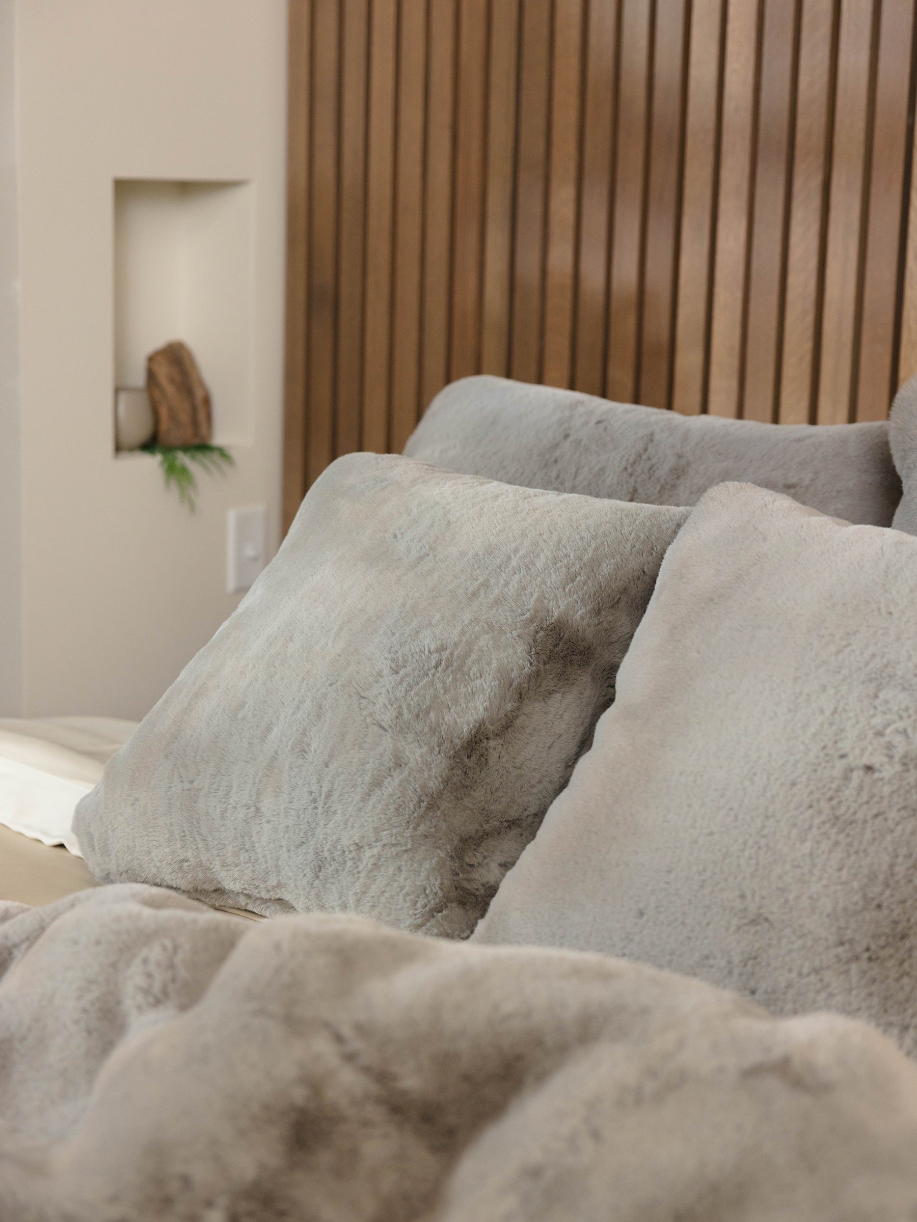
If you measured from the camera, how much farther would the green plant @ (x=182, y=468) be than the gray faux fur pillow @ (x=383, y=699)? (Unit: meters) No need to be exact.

about 1.0 m

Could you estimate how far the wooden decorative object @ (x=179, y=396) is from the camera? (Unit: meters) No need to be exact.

about 2.6 m

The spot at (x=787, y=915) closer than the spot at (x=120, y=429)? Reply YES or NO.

YES

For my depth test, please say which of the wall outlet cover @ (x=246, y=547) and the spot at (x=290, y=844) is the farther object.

the wall outlet cover @ (x=246, y=547)

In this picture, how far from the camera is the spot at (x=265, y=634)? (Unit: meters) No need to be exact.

about 1.7 m

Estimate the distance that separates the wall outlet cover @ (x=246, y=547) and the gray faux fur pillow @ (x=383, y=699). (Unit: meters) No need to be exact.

about 1.1 m

